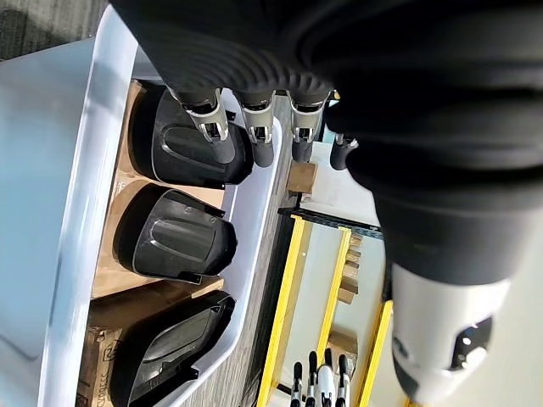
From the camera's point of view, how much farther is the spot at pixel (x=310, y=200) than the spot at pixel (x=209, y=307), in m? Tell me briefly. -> That's about 1.277 m.
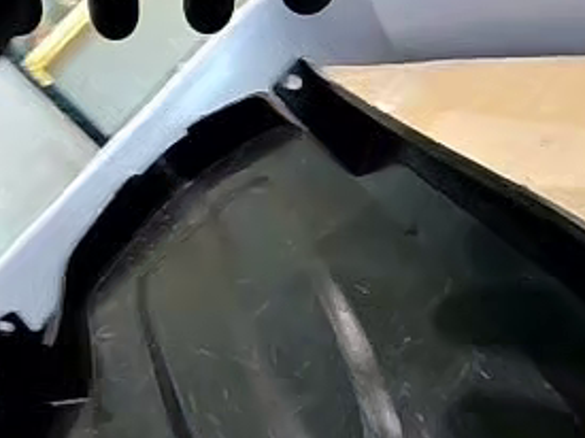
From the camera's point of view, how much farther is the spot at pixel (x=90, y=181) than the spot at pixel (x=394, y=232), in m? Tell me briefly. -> That's about 0.191 m.
